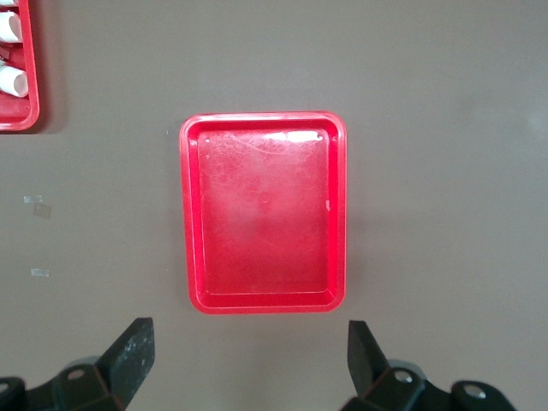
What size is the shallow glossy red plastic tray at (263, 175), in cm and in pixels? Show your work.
Physical size ≈ 33.2 cm
Edge pixels: (262, 113), (267, 313)
Size in pixels = √((267 − 262)² + (313 − 113)²) = 200 px
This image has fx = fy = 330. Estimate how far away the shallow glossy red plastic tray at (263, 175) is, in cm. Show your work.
Distance from the camera = focal length × physical size / size in pixels = 330 × 33.2 / 200 = 54.8 cm
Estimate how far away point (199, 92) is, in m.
0.545
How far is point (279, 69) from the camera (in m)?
0.540
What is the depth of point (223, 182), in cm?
56.3
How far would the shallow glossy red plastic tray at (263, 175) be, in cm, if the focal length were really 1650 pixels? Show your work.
Distance from the camera = focal length × physical size / size in pixels = 1650 × 33.2 / 200 = 273.9 cm
